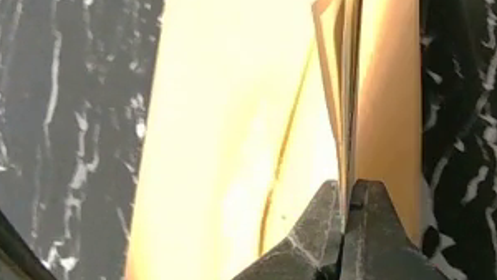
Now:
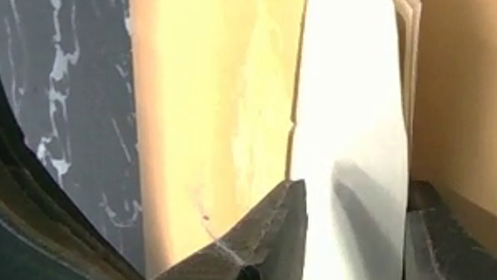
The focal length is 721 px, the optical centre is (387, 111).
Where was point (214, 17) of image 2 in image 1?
[204, 109]
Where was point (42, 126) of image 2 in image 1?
[57, 229]
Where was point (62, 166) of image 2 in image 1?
[69, 263]
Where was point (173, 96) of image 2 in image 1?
[169, 176]
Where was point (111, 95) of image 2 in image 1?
[120, 189]
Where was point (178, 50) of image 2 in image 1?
[175, 139]
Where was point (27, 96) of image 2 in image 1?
[47, 209]
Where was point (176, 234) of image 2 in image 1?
out of view
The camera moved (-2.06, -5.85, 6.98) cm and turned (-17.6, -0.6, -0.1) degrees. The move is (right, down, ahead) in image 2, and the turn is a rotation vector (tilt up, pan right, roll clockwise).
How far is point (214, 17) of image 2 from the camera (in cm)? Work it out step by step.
Match in image 1: (204, 109)
Lens distortion: small
Corrected for the turn = (204, 109) rotated by (17.6, 0.6, 0.1) degrees = (203, -120)
Disparity in y = -120 − 17 = -137 px
Pixels from centre = -120 − 111 = -231 px
Depth = (focal length × move down − pixels from centre × move ahead) ÷ disparity = (721 × (-5.85) − (-231) × 6.98) ÷ (-137) = (-4217.85 − (-1612.38)) ÷ (-137) = -2605.47 ÷ (-137) = 19.0 cm
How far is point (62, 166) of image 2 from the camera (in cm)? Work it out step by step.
Match in image 1: (69, 263)
Lens distortion: small
Corrected for the turn = (69, 263) rotated by (17.6, 0.6, 0.1) degrees = (83, 38)
Disparity in y = 38 − 166 = -128 px
Pixels from centre = 38 − 111 = -73 px
Depth = (focal length × move down − pixels from centre × move ahead) ÷ disparity = (721 × (-5.85) − (-73) × 6.98) ÷ (-128) = (-4217.85 − (-509.54)) ÷ (-128) = -3708.31 ÷ (-128) = 29.0 cm
